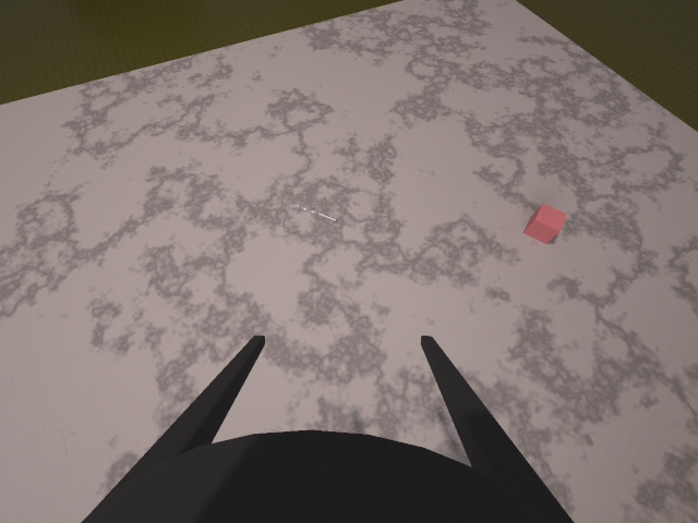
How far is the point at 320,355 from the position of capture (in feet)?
1.093

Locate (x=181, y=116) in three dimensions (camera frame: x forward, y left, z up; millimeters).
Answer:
(501, 270, 235)

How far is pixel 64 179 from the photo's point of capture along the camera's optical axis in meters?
0.443

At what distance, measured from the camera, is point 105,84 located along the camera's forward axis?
0.537m

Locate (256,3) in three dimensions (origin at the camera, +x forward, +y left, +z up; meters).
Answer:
(1.933, 0.573, 1.604)

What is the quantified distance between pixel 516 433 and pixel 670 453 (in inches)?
5.57

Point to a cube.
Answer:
(544, 223)

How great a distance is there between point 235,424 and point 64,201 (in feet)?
1.274

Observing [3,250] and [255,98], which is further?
[255,98]

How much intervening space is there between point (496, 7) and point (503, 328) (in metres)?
0.688

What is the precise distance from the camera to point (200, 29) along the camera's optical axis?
1.805 meters

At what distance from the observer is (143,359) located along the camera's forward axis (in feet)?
1.090

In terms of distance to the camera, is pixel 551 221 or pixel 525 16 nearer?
pixel 551 221

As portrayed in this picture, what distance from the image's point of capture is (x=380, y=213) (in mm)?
416

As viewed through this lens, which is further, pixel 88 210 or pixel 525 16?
pixel 525 16

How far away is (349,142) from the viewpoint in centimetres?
47.4

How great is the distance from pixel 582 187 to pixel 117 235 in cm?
63.0

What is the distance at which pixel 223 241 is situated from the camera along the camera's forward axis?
0.397m
